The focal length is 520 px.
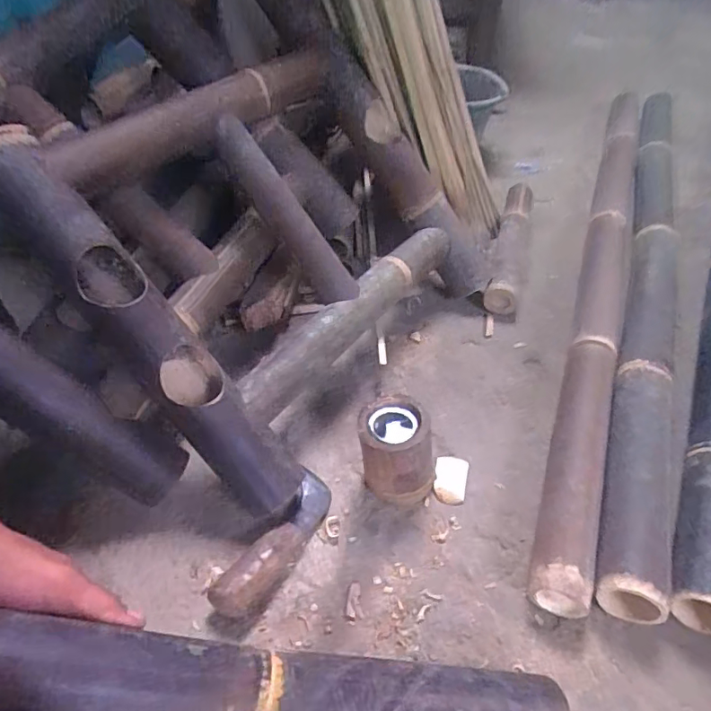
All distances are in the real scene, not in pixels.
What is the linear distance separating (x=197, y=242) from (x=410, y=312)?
393 millimetres

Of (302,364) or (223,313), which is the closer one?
(302,364)

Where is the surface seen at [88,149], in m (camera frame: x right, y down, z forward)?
(-0.301, -0.232, 0.582)

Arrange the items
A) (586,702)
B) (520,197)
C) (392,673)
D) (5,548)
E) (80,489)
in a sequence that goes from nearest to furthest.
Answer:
(5,548) → (392,673) → (586,702) → (80,489) → (520,197)

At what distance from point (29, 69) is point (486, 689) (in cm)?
107.8

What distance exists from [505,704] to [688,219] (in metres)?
1.089

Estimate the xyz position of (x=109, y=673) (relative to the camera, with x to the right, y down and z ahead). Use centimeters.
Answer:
(-15.0, 19.3, 31.4)

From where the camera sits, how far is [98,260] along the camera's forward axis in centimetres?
58.2

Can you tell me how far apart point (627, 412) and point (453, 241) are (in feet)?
1.282

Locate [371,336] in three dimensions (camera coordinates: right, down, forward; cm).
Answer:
(2.6, -3.3, 87.2)

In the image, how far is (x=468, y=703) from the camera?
1.349 ft

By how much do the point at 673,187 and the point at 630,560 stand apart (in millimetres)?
954

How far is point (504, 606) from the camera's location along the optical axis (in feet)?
1.870

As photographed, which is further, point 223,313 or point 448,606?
point 223,313

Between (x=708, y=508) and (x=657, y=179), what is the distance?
0.844 metres

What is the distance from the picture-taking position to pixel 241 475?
2.008ft

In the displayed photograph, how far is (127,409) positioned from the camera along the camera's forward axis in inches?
23.80

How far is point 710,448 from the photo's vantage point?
63.8cm

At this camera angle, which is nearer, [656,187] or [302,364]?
[302,364]

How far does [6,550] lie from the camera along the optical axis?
33.4cm

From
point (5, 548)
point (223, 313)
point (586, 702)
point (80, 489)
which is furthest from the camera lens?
point (223, 313)

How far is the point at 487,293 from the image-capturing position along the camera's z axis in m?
0.905

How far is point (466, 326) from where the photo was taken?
89.4 cm
